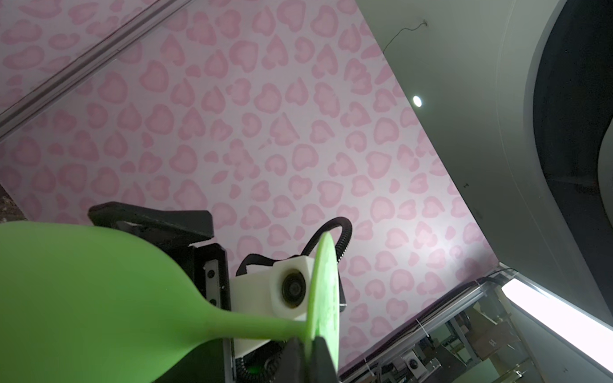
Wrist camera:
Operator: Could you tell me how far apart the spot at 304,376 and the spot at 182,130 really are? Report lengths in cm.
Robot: 77.5 cm
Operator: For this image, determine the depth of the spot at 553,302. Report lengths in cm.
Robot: 66.7 cm
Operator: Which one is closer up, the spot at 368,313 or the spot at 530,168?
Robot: The spot at 368,313
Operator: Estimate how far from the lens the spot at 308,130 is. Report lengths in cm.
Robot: 79.1 cm
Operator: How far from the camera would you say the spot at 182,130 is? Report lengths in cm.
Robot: 76.0 cm
